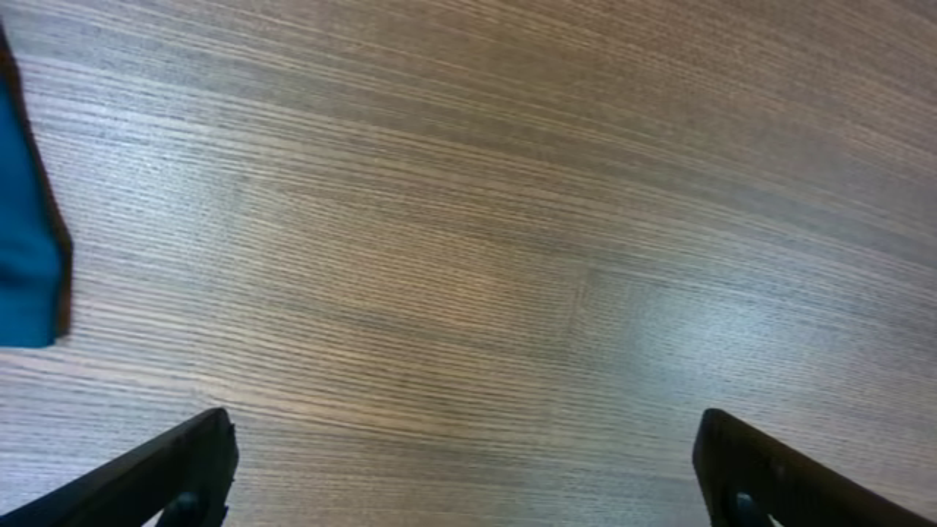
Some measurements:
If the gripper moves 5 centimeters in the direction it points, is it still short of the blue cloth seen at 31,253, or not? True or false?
True.
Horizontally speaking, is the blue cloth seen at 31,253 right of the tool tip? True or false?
False.
